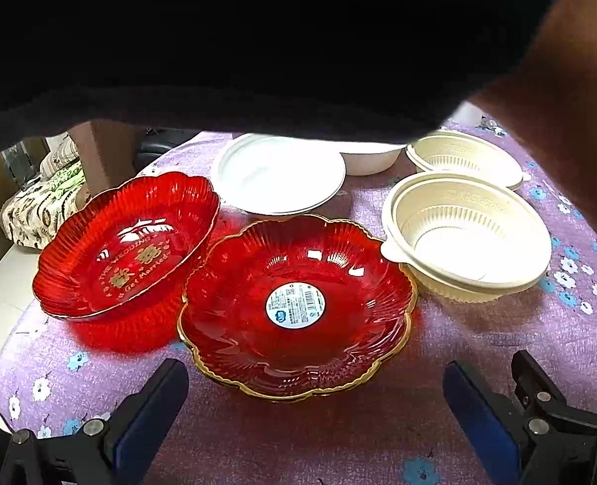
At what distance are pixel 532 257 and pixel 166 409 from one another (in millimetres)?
264

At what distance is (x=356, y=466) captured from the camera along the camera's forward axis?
0.13 metres

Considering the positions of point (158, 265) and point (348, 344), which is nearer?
point (348, 344)

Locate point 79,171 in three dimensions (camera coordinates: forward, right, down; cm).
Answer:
(153.6, -140.3, -48.8)

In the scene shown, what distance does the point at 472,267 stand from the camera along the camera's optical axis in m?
0.23

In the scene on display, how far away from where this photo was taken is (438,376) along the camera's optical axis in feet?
0.55

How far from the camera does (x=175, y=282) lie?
0.21m

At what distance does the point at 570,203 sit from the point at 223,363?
1.597ft

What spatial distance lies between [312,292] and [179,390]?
14.9 cm

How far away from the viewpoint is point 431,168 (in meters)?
0.29

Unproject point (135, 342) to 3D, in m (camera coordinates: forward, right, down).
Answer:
(0.205, -0.130, 0.075)

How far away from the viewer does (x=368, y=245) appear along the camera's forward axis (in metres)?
0.24

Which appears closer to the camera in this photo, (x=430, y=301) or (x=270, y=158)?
(x=430, y=301)

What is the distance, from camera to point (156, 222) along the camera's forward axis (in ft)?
1.04

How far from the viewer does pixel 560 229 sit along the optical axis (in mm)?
268

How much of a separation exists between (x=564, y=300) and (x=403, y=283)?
0.17 metres

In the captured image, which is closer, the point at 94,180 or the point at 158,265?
the point at 158,265

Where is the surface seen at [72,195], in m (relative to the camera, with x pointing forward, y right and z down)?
(1.356, -1.281, -0.300)

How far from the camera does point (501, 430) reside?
0.06 metres

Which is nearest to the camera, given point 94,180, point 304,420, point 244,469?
point 244,469

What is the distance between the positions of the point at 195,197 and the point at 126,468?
272 millimetres

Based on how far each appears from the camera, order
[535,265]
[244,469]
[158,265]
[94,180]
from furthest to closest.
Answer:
1. [94,180]
2. [158,265]
3. [535,265]
4. [244,469]

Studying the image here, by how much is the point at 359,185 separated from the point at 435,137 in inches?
5.21
